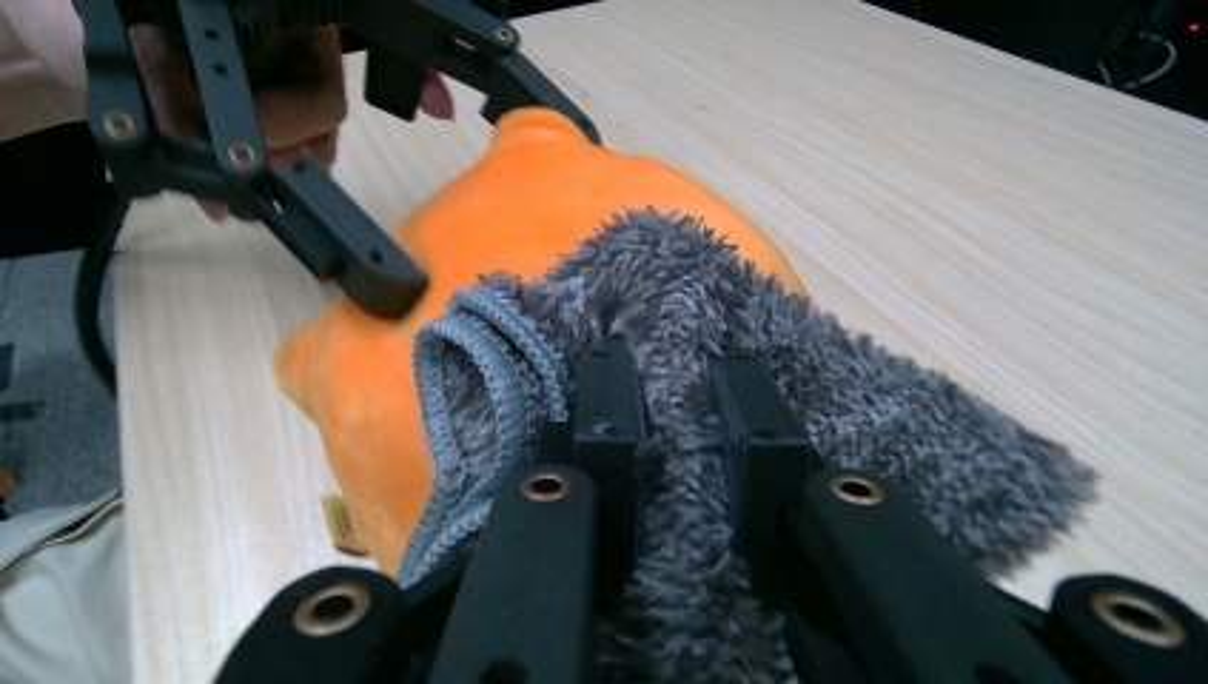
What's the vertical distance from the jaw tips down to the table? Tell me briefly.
The drop is 3.8 in.
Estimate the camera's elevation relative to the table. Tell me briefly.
It's 7.1 in up.
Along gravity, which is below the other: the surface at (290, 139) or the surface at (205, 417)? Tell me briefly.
It's the surface at (205, 417).
